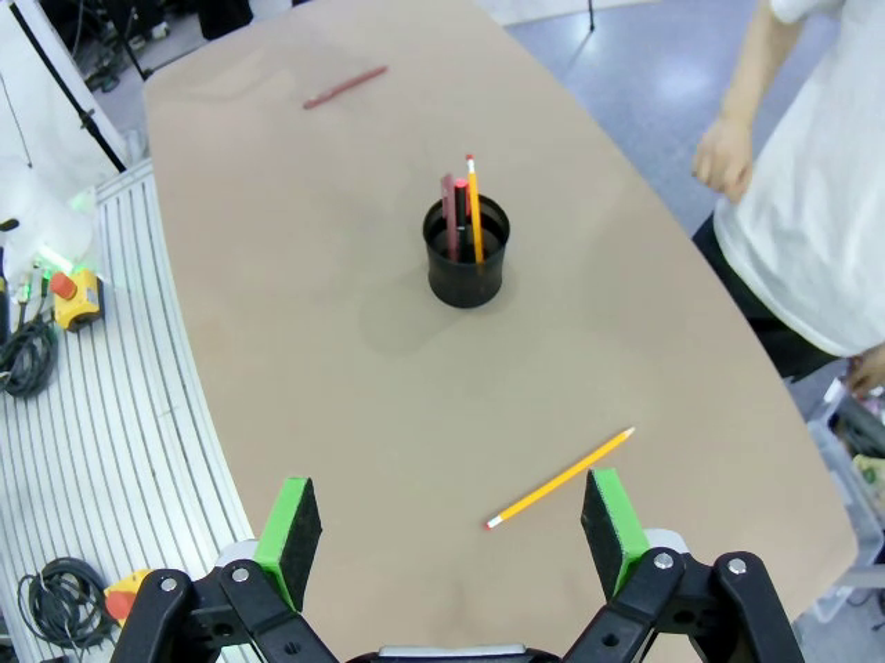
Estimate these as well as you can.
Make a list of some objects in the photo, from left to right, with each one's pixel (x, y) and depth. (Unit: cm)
black coiled cable: [28, 359], 67.2 cm
black coiled cable: [62, 605], 51.9 cm
black pen holder: [459, 282], 49.6 cm
yellow pencil: [578, 468], 47.5 cm

